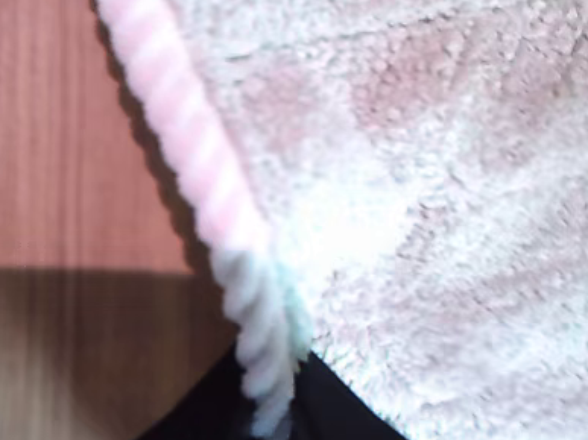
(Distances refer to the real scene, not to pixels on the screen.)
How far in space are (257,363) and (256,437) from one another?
0.46 inches

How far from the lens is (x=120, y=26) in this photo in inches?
4.80

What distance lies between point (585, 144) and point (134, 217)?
107mm

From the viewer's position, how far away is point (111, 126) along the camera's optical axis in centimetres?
12.8

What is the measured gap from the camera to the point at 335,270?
0.137m

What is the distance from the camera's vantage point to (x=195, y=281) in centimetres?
13.6

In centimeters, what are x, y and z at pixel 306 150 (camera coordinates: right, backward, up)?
(0.2, -13.3, 1.3)

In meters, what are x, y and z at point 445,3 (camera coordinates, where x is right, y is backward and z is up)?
(0.032, -0.147, 0.046)

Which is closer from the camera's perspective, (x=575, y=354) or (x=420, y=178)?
(x=420, y=178)

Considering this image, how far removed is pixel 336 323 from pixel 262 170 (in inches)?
1.35

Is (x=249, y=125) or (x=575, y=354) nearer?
(x=249, y=125)

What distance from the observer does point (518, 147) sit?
158 mm

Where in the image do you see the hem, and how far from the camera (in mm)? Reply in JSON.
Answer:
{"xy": [161, 81], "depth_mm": 121}

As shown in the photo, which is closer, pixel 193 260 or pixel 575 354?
pixel 193 260

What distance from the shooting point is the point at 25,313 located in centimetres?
12.4

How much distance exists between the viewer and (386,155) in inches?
5.50

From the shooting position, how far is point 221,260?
0.373ft

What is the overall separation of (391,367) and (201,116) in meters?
0.065
